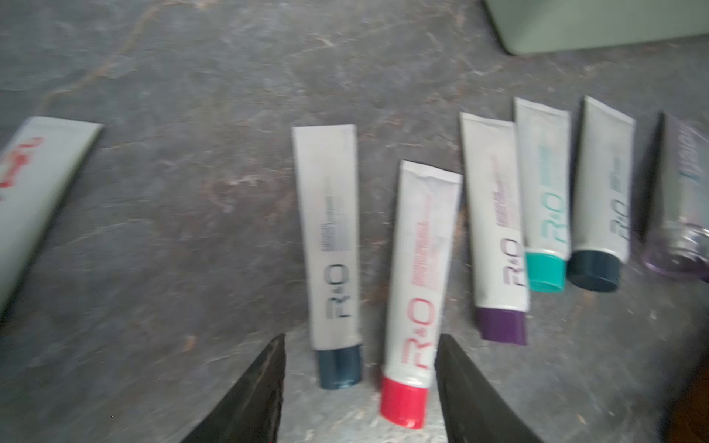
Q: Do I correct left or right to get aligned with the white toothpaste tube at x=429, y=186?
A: right
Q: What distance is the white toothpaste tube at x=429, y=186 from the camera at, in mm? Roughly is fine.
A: approx. 189 mm
